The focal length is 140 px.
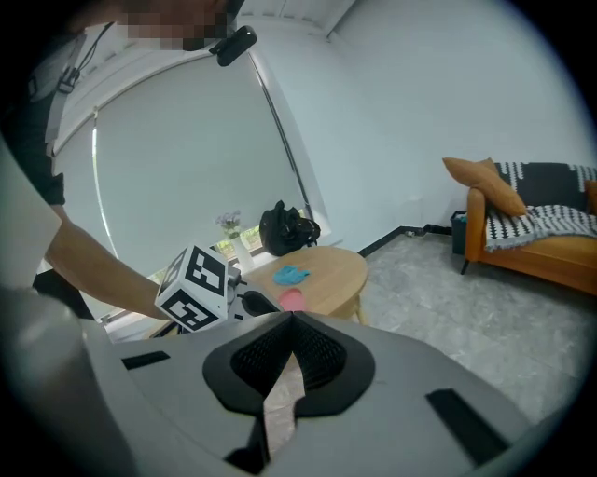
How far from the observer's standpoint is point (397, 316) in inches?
23.62

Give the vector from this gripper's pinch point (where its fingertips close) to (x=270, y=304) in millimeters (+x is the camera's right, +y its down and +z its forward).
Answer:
(-36, 57, 129)

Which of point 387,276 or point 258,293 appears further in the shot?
point 387,276

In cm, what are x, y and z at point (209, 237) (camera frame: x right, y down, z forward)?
(-66.1, -4.0, 98.5)

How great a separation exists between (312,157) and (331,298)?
37.64 inches

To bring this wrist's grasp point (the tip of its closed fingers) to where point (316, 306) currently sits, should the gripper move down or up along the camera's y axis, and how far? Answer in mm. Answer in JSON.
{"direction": "down", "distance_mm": 105}

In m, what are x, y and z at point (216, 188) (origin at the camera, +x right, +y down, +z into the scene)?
(-0.592, -0.405, 0.945)

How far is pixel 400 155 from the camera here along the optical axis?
1.084m

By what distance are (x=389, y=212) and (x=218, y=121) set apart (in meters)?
1.779

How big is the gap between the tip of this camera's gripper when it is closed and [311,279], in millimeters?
359

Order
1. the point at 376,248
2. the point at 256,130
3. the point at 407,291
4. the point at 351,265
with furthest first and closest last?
the point at 376,248 > the point at 256,130 > the point at 407,291 > the point at 351,265

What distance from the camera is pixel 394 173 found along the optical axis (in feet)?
4.051

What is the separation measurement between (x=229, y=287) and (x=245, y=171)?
1059mm

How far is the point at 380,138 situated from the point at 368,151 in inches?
10.82

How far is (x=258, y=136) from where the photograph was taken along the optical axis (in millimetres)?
976

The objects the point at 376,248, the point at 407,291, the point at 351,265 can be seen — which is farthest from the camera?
the point at 376,248

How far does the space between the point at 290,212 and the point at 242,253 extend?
0.439 meters

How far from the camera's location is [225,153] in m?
0.914

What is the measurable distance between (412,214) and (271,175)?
145.0cm

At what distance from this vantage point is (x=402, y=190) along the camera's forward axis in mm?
1235

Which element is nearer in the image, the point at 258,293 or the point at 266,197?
the point at 258,293

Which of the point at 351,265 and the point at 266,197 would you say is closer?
the point at 351,265

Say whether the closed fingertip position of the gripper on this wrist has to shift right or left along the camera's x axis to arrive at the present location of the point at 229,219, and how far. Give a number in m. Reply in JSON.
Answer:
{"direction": "left", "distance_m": 0.422}

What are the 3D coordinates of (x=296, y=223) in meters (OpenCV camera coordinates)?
(0.004, -0.124, 0.903)

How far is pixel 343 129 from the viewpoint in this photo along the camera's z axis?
0.963 m

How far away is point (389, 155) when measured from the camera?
117.5 cm

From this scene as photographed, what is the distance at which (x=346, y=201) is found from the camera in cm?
108.3
